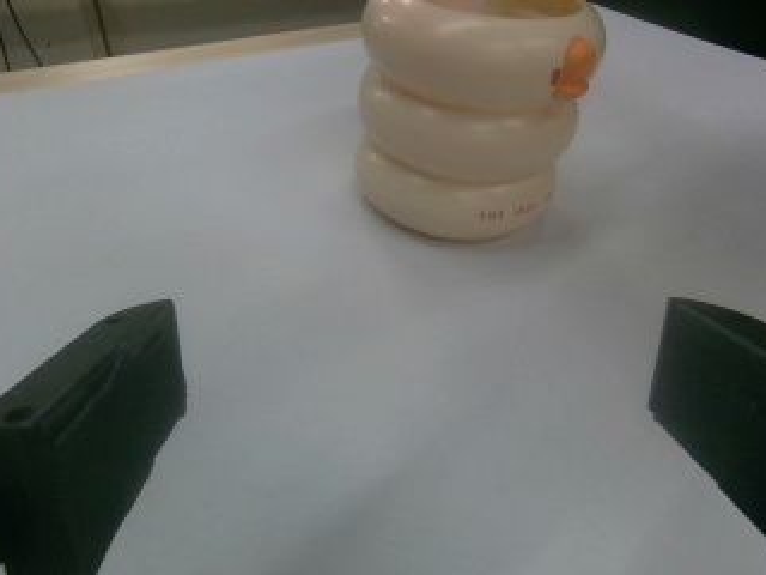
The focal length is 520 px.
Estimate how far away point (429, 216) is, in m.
0.24
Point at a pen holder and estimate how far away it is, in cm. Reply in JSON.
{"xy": [479, 70], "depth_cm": 19.3}
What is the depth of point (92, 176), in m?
0.27
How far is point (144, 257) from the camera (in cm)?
22.9
